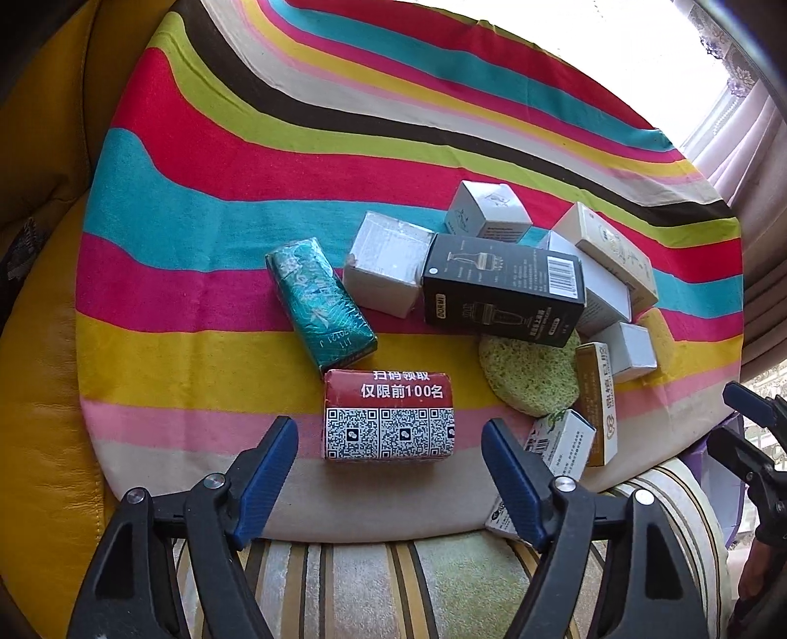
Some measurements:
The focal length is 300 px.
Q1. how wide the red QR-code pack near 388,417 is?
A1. About 39 millimetres

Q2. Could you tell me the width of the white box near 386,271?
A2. About 37 millimetres

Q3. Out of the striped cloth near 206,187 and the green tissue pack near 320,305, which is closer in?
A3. The green tissue pack

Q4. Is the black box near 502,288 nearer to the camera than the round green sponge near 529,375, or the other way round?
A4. The black box

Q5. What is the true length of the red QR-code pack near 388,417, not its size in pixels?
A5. About 56 millimetres

